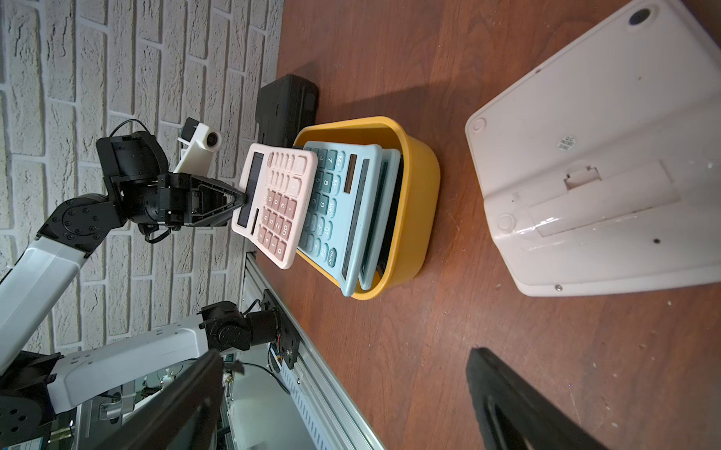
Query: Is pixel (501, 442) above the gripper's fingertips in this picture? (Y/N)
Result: N
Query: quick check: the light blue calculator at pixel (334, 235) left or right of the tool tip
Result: left
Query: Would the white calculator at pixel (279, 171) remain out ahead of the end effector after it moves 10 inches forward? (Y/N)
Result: N
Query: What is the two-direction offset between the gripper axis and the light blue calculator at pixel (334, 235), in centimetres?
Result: left: 1.5 centimetres, then down: 3.1 centimetres
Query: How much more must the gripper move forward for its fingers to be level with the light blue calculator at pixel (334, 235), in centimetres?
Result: 14.8 centimetres
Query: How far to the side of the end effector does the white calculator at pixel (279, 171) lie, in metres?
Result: left: 0.081 metres
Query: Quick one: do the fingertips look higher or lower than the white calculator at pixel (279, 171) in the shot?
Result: lower
